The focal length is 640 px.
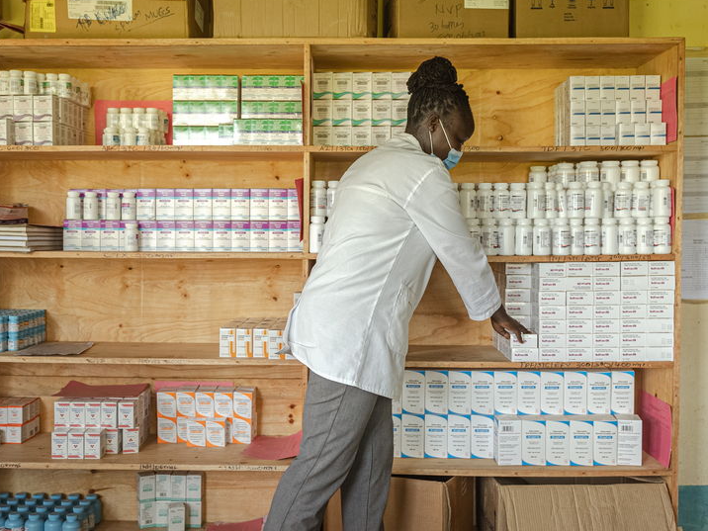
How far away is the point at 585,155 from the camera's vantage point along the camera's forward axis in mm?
2675

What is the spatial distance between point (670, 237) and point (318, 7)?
1.63 metres

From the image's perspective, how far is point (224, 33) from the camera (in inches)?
98.3

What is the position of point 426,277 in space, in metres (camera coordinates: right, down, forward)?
(0.24, 0.04, 2.19)

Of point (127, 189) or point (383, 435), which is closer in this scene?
point (383, 435)

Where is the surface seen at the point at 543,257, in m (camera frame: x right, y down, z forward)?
(0.72, -0.03, 2.49)

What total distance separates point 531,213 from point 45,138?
194 cm

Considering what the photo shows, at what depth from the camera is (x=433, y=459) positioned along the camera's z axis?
2603 mm

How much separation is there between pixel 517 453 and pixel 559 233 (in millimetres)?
866

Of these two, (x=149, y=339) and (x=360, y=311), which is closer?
(x=360, y=311)

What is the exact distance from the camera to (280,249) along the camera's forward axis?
2.56 meters

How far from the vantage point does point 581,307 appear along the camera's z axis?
2511 mm

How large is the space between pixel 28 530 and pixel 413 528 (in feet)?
5.09

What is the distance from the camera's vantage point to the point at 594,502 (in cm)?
251

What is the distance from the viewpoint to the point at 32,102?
2509 millimetres

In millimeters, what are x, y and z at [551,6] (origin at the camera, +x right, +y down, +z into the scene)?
(773, -1017, 2515)

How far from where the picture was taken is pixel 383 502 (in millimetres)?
2270

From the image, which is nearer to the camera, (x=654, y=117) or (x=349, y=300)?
(x=349, y=300)

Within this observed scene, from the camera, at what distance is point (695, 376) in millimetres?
2992

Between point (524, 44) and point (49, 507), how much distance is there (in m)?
2.73

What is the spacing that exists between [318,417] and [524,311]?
1.00m
